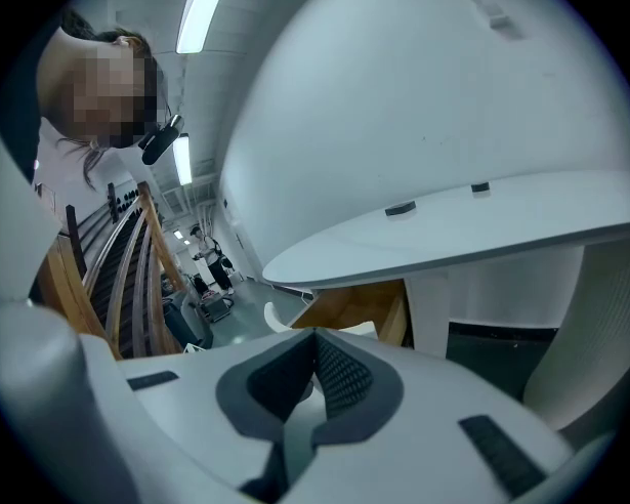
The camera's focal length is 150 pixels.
Which is nearer to us in this shot, the spot at <405, 220> or the spot at <254, 313>? -> The spot at <405, 220>
The spot at <199, 334> nearer to the lens than the spot at <204, 138>? -> Yep
In this picture, how far from the camera is the spot at <348, 259>? Measure in m. -> Approx. 0.22 metres
Find the depth of the spot at <227, 166>. Measure in m. -> Approx. 2.04 metres
The spot at <244, 195> — depth? Measure in m. -> Approx. 1.98 metres
